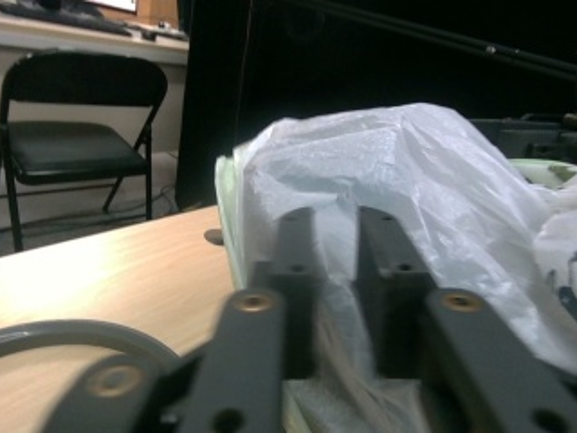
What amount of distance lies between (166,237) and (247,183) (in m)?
0.460

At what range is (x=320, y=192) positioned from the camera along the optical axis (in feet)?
0.472

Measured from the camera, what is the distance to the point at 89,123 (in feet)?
5.041

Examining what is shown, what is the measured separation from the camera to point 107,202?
1.788 m

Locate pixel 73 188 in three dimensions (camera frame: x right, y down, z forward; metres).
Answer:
(-0.929, -0.120, 1.705)

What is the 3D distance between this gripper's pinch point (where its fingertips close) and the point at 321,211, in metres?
0.022

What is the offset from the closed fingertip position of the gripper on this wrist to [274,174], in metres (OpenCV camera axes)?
(-0.018, -0.024, 0.044)

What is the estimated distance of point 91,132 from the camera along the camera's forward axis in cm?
146.2

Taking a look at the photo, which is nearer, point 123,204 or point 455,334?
point 455,334

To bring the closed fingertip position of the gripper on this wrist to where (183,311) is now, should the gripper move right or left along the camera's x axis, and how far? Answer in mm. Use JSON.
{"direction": "left", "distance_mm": 136}

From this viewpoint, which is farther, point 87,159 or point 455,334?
point 87,159

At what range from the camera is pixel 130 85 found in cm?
120.7

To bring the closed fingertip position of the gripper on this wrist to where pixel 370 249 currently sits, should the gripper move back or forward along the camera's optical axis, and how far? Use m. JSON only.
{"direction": "back", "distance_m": 0.026}

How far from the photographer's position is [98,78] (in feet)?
3.675

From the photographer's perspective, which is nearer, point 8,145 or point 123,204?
point 8,145

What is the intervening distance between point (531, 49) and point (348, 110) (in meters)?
0.610

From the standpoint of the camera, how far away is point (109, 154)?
4.413 feet

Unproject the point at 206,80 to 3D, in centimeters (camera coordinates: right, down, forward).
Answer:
(-31.7, -52.8, 152.2)

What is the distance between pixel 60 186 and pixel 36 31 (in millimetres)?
631

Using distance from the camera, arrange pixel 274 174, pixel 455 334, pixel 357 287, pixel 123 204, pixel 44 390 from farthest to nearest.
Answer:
pixel 123 204
pixel 44 390
pixel 274 174
pixel 357 287
pixel 455 334

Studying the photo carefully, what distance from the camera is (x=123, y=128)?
5.407 ft

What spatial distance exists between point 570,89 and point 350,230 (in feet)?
3.916

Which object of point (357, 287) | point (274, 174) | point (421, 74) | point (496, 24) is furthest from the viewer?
point (421, 74)

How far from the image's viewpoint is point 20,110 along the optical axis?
4.484 feet

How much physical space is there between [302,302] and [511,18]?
1.311 meters

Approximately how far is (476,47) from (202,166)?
3.714 feet

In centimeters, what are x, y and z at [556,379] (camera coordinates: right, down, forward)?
(3.6, 2.2, 5.1)
